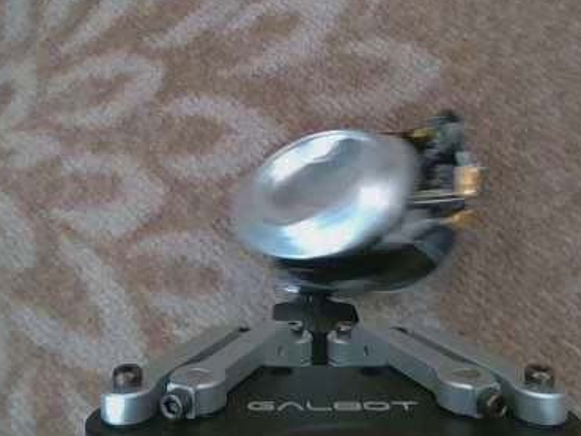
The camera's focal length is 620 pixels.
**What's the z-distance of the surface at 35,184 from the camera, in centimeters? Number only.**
26.1

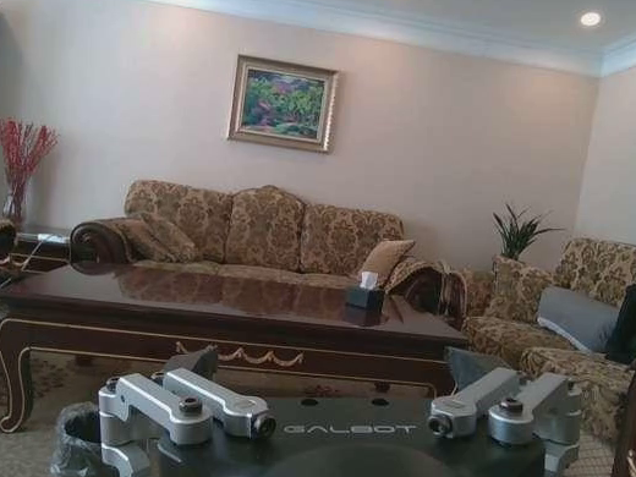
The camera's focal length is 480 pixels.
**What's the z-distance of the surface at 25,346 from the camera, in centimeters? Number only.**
159.6

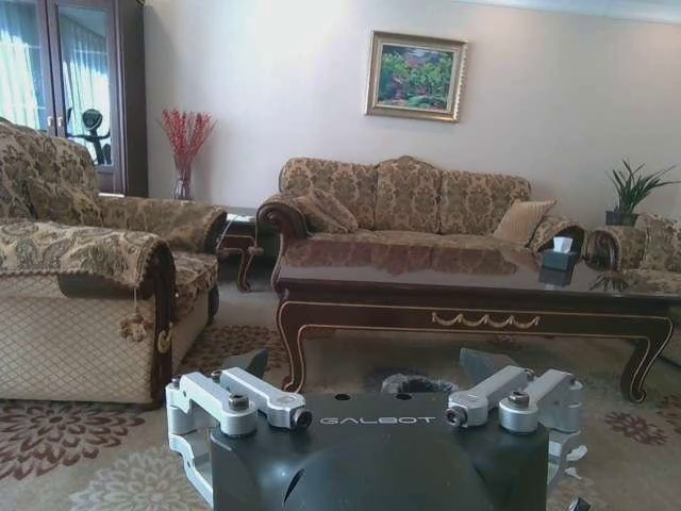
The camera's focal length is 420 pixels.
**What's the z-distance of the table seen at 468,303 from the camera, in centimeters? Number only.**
166.3

